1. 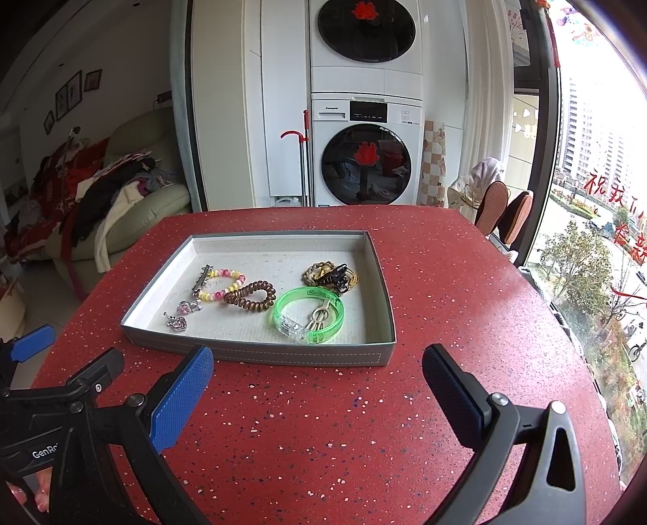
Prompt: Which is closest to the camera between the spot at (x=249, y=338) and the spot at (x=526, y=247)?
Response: The spot at (x=249, y=338)

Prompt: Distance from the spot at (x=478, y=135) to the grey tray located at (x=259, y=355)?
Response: Approx. 1336 mm

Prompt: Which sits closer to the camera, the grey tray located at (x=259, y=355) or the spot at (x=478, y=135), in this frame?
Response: The grey tray located at (x=259, y=355)

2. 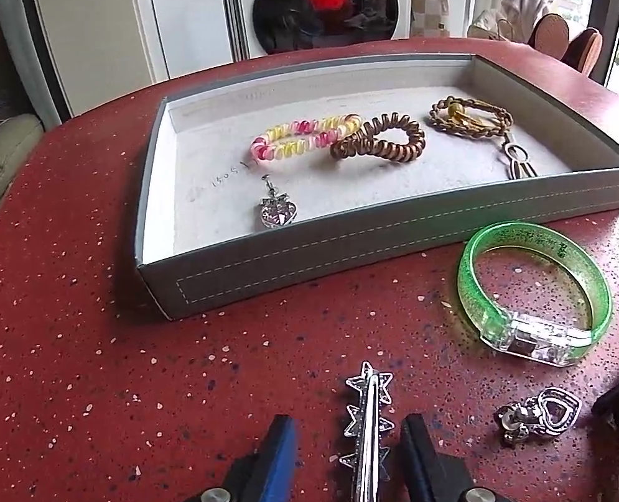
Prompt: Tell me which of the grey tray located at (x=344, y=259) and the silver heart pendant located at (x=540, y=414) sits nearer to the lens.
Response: The silver heart pendant

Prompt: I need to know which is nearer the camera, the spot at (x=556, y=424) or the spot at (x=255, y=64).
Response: The spot at (x=556, y=424)

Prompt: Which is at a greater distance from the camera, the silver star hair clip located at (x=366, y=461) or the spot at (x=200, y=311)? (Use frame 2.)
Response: The spot at (x=200, y=311)

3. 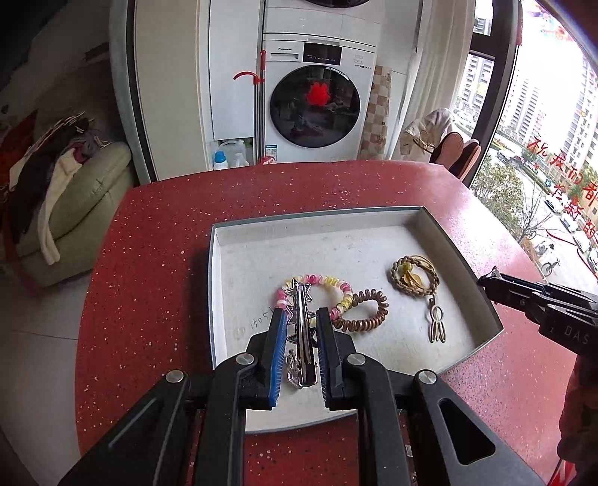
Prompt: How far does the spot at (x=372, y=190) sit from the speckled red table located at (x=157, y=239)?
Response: Approx. 352 mm

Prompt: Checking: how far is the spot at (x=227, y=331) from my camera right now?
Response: Approx. 199 mm

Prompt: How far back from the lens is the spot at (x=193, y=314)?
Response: Approx. 210 mm

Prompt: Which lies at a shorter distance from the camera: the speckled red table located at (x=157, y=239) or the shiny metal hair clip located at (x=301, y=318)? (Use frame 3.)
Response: The shiny metal hair clip

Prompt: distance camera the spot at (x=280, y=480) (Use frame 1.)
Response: Approx. 134 mm

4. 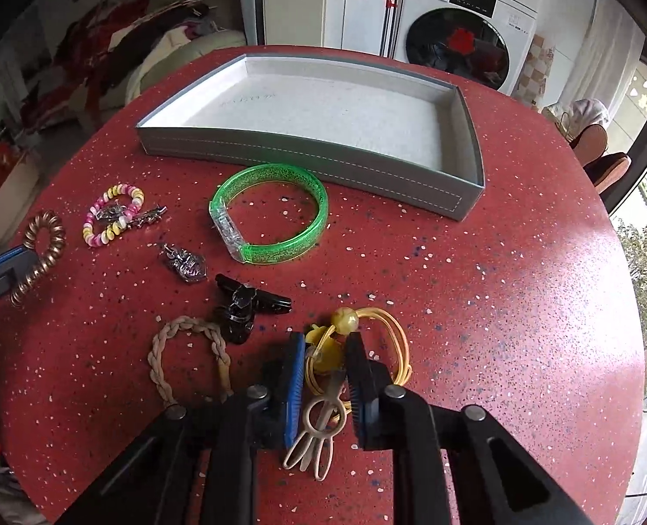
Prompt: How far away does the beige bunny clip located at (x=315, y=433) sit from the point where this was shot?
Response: Approx. 102 mm

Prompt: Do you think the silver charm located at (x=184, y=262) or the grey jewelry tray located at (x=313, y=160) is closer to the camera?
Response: The silver charm

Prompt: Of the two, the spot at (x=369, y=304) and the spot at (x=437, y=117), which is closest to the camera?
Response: The spot at (x=369, y=304)

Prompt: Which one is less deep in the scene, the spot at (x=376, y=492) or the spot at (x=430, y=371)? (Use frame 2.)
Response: The spot at (x=376, y=492)

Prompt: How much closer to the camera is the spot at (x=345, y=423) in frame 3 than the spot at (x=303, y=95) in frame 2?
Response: 161 mm

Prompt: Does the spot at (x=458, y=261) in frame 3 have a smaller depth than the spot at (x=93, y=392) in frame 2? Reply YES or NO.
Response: NO

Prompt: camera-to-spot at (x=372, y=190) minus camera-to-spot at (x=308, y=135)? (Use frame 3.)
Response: Approx. -779 mm

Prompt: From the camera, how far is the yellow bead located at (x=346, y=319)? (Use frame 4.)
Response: Approx. 124 mm

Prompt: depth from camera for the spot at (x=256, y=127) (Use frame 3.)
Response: Approx. 926 mm

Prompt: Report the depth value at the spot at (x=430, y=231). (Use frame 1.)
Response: Approx. 441 mm

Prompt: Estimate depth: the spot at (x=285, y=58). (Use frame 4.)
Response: Approx. 277 mm

